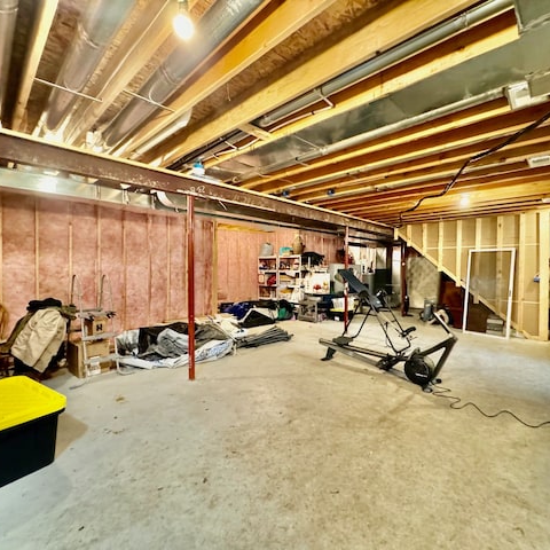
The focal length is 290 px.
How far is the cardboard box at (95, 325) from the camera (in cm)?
369.1
